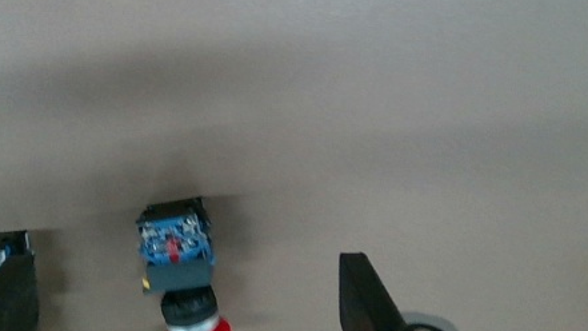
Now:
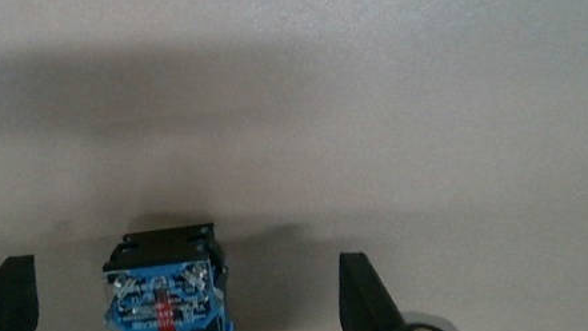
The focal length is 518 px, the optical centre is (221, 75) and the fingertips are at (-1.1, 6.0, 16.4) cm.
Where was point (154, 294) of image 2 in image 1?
[165, 237]
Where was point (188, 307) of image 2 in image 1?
[186, 244]
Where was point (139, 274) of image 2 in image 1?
[156, 225]
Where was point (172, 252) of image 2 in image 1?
[175, 213]
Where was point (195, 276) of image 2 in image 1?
[189, 226]
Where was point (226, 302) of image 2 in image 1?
[210, 243]
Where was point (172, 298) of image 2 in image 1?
[176, 239]
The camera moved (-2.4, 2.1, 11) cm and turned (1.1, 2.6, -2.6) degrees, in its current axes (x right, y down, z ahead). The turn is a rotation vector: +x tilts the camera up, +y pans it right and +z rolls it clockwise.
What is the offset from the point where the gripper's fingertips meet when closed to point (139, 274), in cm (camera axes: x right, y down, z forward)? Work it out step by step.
In image 1: (156, 225)
Lens distortion: small
Without the rotation = (156, 225) rotated by (-1.1, -2.6, 2.6) degrees = (124, 233)
Shift in y = 233 - 274 = -41 px
Pixels from centre = 233 - 75 = 158 px
Depth = (focal length * move down - pixels from centre * move ahead) / shift = (518 * 2.1 - 158 * 11) / (-41) = (1087.8 - 1738) / (-41) = -650.2 / (-41) = 15.9 cm
Right of the camera = (x - centre x) * depth / focal length = (139 - 221) * 15.9 / 518 = -2.5 cm
Down from the camera = (y - centre y) * depth / focal length = (274 - 75) * 15.9 / 518 = 6.1 cm
From the fingertips = (right, down, depth) - fingertips = (-2.5, 6.1, 15.9) - (-1.1, 6.0, 16.4) = (-1.4, 0.1, -0.5) cm
Would the fingertips close on that exact spot? yes
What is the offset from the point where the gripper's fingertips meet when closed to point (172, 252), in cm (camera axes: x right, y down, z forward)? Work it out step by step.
In image 1: (175, 213)
Lens distortion: small, but the shift is too small to rely on once the turn is undone
Depth ~ 16.1 cm
Right of the camera = (x - centre x) * depth / focal length = (172 - 221) * 16.1 / 518 = -1.5 cm
Down from the camera = (y - centre y) * depth / focal length = (252 - 75) * 16.1 / 518 = 5.5 cm
From the fingertips = (right, down, depth) - fingertips = (-1.5, 5.5, 16.1) - (-1.1, 6.0, 16.4) = (-0.4, -0.5, -0.3) cm
Would the fingertips close on that exact spot? yes
